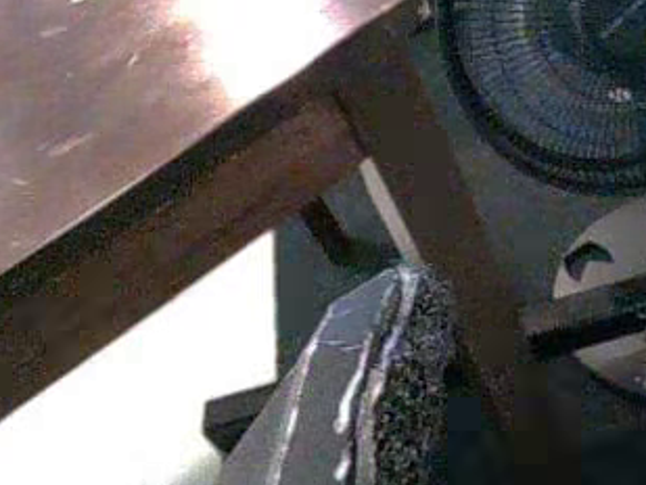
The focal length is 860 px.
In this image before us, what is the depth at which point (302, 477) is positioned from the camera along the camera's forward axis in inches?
2.99

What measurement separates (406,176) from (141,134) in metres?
0.140

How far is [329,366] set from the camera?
0.088 meters

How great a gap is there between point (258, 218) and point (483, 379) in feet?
0.789

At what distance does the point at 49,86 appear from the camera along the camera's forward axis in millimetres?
485

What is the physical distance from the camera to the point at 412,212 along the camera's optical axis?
0.482 metres

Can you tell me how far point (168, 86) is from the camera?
43.2 centimetres

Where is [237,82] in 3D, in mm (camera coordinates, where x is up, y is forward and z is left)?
(74, 406, 38)

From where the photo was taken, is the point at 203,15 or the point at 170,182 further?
the point at 203,15

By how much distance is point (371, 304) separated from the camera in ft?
0.320

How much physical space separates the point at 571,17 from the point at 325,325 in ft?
2.304

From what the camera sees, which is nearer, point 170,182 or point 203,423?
point 170,182

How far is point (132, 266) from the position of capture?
0.419 meters

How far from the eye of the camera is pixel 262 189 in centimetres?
43.1

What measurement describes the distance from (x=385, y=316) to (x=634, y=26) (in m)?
0.701

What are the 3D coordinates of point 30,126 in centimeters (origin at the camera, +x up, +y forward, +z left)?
(5.9, 46.0, 14.6)

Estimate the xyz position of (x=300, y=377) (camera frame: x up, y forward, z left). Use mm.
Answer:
(-14, 91, 2)

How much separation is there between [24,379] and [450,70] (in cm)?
44.7

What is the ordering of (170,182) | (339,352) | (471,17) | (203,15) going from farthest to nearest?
(471,17), (203,15), (170,182), (339,352)

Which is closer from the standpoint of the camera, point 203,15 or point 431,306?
point 431,306

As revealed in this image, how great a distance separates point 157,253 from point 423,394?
0.337 metres

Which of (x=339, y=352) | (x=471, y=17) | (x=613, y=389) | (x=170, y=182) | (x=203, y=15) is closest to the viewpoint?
(x=339, y=352)

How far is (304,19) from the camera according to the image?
42.1cm
